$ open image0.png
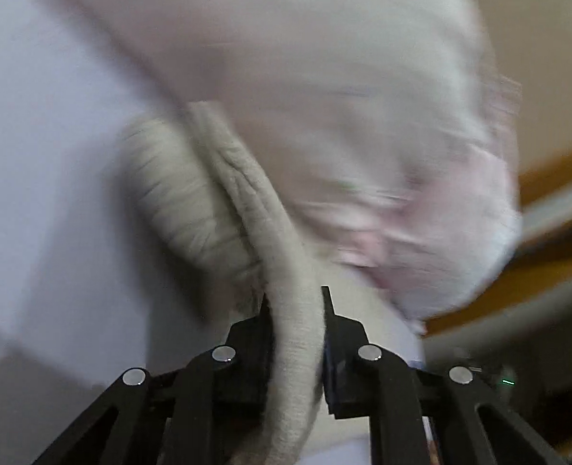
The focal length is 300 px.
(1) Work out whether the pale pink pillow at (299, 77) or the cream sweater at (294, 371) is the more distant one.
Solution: the pale pink pillow
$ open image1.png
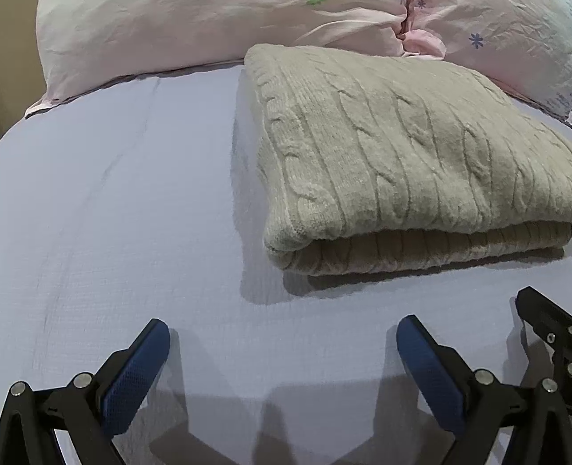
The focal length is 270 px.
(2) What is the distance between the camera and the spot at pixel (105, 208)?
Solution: 150 mm
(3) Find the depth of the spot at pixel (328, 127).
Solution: 96 mm
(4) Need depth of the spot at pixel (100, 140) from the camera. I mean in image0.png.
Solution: 123 mm
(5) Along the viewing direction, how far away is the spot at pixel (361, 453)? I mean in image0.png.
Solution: 225 mm
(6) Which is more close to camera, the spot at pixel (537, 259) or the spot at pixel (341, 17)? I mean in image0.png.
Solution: the spot at pixel (341, 17)
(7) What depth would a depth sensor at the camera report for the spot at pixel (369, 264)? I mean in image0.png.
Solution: 430 mm
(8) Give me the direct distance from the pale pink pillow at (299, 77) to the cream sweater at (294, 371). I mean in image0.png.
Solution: 189 mm
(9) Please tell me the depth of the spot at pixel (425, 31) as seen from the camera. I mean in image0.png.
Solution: 181 mm
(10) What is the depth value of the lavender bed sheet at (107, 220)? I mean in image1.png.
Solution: 145 mm
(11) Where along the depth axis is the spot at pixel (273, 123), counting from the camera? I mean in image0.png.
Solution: 226 mm
